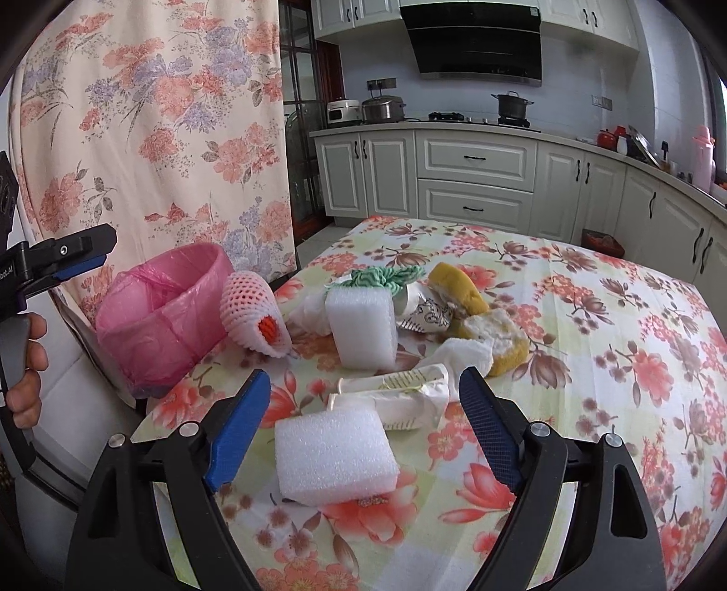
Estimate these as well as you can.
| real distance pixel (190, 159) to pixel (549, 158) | 1652 millimetres. |
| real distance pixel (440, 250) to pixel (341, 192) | 1721 millimetres. |
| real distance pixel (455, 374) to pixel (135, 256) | 589 millimetres. |
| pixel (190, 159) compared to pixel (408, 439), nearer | Pixel (408, 439). |
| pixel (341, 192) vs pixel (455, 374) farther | Pixel (341, 192). |
